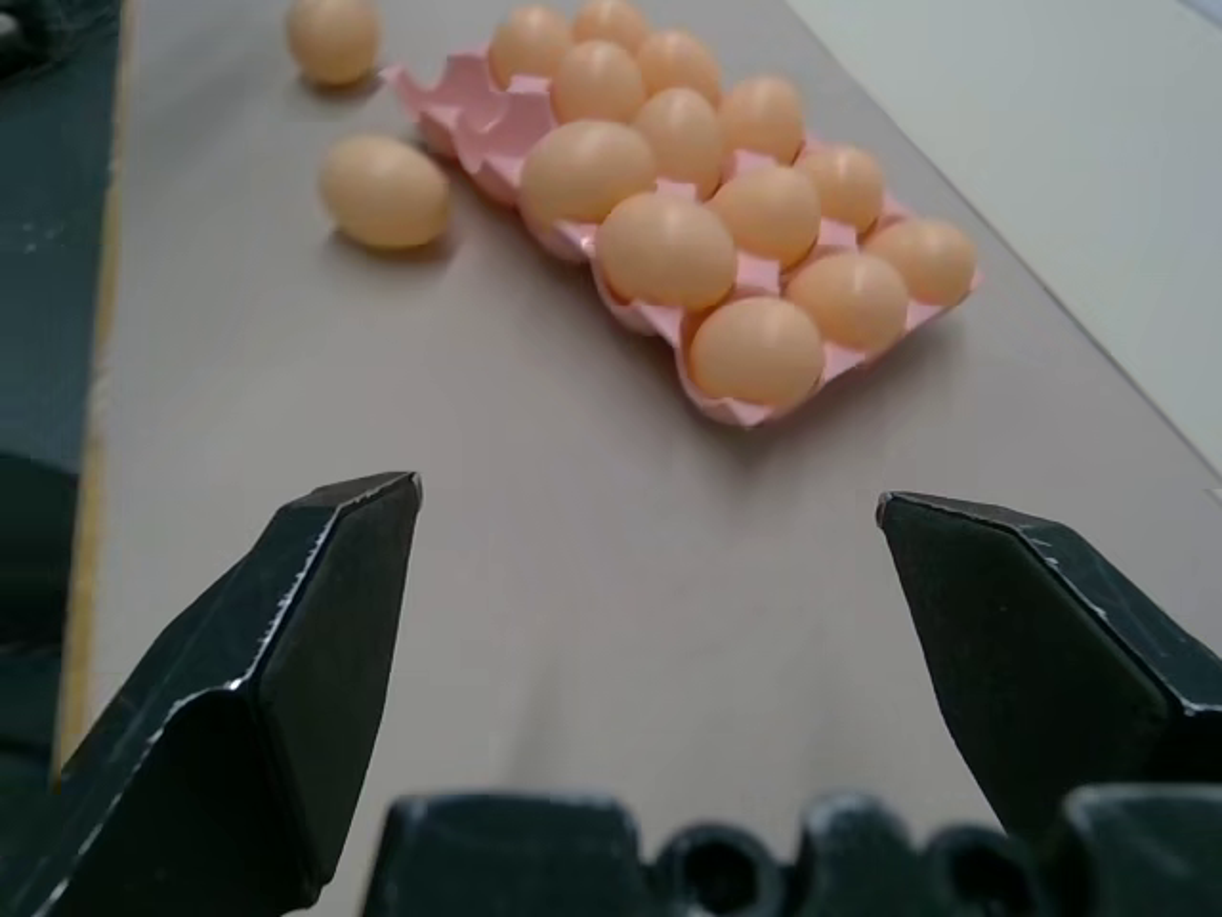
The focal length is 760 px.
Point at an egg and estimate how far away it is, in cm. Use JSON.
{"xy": [384, 191], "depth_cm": 26.7}
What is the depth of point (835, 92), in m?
0.417
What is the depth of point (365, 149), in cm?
27.0
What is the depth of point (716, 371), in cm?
23.4
